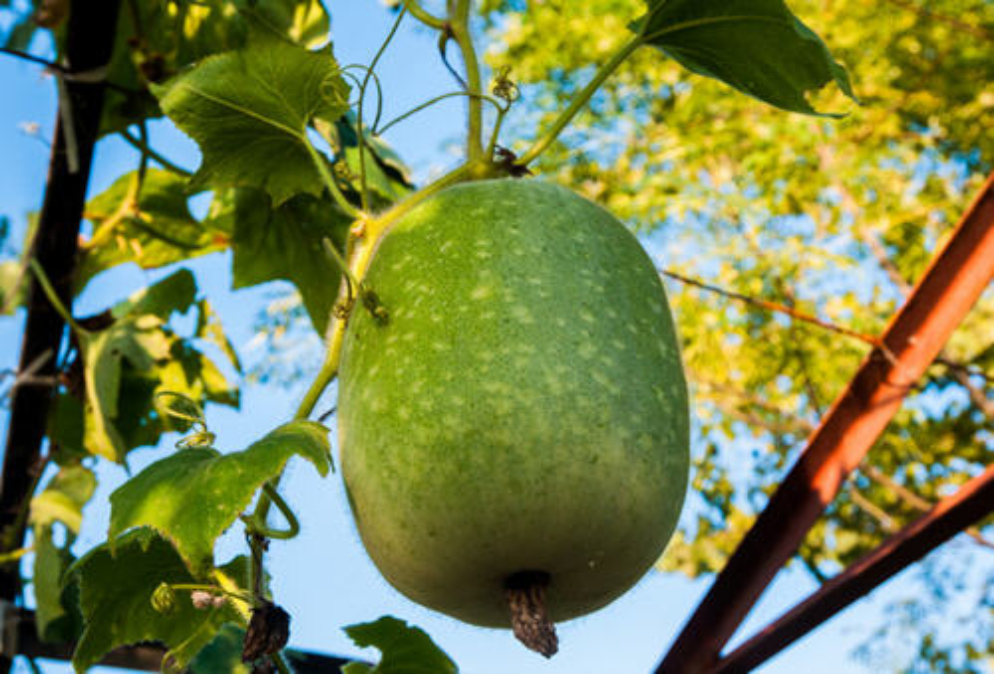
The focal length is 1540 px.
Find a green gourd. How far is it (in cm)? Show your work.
Position in the image: (513, 406)
Opposite edges: (505, 179), (529, 645)
Apparent size = √((529 - 505)² + (645 - 179)²) = 467 px
Real size ≈ 26.5 cm
Depth = focal length · real size / apparent size = 1540 · 26.5 / 467 = 87.4 cm
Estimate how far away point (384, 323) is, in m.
0.914
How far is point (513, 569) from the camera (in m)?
0.873
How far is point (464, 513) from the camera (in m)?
0.846
